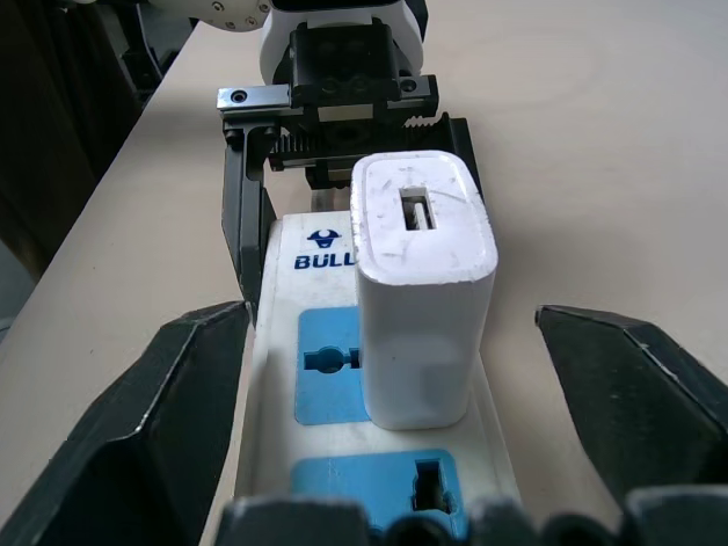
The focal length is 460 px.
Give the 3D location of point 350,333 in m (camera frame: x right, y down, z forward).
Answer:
(-0.003, 0.015, 0.112)

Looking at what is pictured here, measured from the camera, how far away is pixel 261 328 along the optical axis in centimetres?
11.6

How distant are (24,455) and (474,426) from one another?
13.6cm

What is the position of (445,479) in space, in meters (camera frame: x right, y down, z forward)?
(0.016, 0.040, 0.089)

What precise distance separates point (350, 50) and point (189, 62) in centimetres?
33.6

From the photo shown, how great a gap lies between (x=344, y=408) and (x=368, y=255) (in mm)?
37

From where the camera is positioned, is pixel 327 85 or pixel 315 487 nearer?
pixel 315 487

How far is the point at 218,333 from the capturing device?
8.3cm

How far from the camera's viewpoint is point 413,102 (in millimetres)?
159

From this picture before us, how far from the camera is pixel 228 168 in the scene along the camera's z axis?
15.7 cm

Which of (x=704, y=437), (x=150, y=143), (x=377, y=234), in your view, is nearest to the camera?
(x=704, y=437)

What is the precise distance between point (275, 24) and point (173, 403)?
0.149m

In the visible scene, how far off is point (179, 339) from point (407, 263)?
3.9cm

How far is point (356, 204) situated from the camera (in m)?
0.092

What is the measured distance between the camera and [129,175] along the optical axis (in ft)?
0.812

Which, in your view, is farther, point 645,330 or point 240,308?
point 240,308

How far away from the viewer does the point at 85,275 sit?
19.3cm

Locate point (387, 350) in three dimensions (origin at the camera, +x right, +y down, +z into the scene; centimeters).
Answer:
(0.4, 1.4, 8.5)

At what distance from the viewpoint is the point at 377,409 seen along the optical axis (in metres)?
0.093

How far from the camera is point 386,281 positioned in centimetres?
7.6

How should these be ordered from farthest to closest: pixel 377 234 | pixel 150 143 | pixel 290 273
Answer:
pixel 150 143, pixel 290 273, pixel 377 234

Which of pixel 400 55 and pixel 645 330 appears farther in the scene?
pixel 400 55

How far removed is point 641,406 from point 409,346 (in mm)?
38
